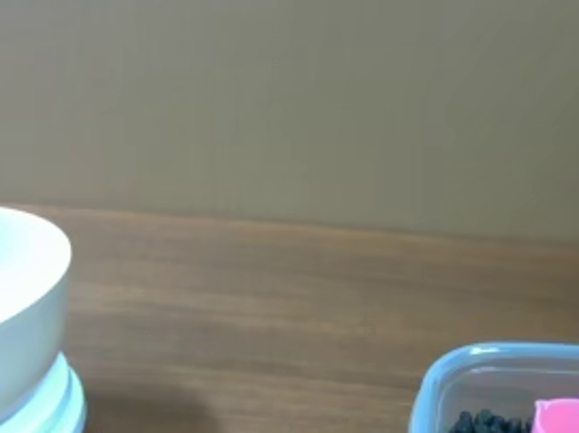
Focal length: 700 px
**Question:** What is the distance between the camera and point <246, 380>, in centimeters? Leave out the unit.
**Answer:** 42.8

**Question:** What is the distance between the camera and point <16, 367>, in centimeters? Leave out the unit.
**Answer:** 32.5

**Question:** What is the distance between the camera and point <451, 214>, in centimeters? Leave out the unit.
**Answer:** 61.4

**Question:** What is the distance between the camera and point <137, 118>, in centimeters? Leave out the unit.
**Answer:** 65.0

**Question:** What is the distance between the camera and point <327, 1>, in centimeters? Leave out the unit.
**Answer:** 57.2

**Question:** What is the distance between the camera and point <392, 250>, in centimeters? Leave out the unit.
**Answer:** 58.9

